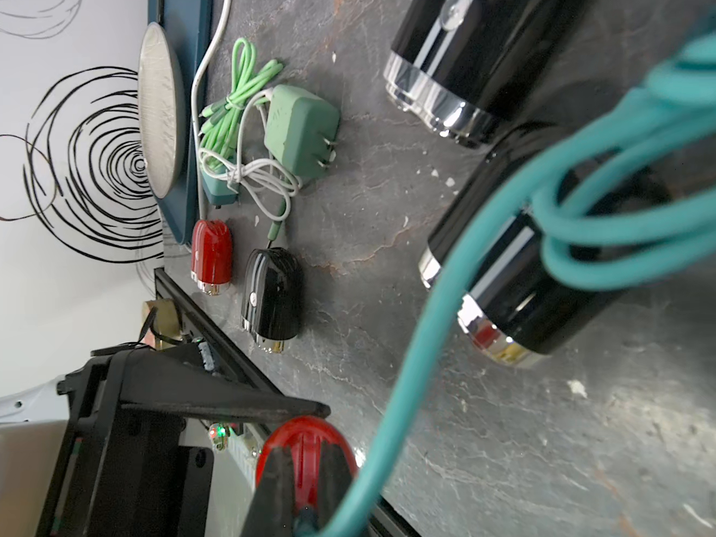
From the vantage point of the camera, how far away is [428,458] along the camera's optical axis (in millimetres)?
201

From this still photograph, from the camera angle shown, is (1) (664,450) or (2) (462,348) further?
(2) (462,348)

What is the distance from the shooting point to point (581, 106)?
0.433 ft

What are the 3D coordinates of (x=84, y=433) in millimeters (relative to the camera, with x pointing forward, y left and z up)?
(128, 105, -59)

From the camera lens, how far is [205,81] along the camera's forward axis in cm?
36.7

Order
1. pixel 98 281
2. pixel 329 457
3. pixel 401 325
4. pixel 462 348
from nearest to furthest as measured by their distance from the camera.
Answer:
pixel 329 457 → pixel 462 348 → pixel 401 325 → pixel 98 281

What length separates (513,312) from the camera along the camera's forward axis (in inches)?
4.85

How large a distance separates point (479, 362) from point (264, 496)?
122 mm

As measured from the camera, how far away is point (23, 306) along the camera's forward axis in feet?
1.747

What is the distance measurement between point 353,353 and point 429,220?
0.098m

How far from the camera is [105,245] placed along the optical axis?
59.5cm

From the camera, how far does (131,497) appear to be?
0.132 m

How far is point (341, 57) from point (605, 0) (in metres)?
0.130

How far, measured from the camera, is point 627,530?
140 millimetres

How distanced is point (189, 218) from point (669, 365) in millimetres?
440

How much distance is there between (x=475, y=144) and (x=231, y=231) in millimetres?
286

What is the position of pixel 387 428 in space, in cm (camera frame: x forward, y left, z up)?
(7.2, -0.5, -2.8)

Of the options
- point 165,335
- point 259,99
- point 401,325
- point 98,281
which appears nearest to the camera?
point 401,325

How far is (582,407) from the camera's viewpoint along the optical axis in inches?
5.71

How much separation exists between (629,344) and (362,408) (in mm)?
148

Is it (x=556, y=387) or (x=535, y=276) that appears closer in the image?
(x=535, y=276)

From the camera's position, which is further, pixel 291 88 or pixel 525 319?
pixel 291 88

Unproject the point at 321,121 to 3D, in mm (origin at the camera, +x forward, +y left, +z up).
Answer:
(211, 23, 81)
